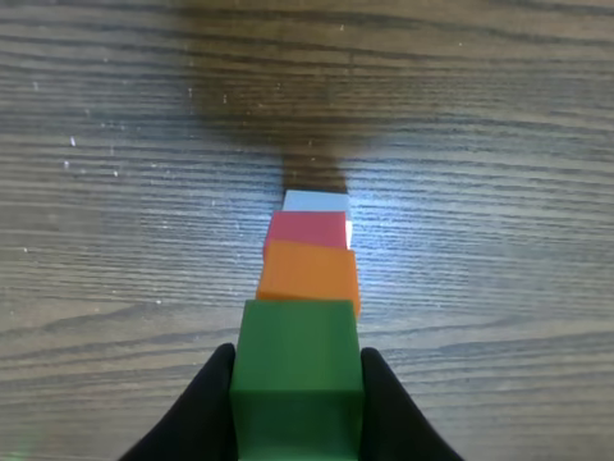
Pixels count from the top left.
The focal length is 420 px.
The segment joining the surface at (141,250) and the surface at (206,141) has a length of 2.4 in.
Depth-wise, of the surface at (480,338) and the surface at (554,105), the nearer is the surface at (554,105).
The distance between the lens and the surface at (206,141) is 6.6 in.
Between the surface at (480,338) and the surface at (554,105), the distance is 4.4 in.
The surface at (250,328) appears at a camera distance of 3.5 in.
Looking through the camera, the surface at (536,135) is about 6.3 in away.
